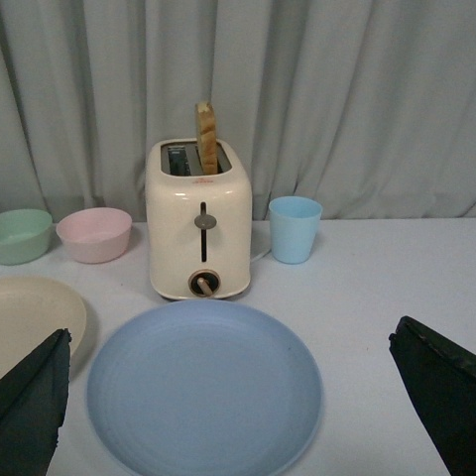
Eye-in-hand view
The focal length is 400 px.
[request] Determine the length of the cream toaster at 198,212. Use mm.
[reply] 187 millimeters
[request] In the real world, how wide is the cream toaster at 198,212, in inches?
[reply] 4.9 inches
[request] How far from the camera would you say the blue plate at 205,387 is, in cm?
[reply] 39.8 centimeters
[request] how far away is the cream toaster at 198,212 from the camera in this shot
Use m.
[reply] 0.446 meters
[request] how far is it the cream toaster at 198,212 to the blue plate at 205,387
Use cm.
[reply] 18.6 centimeters
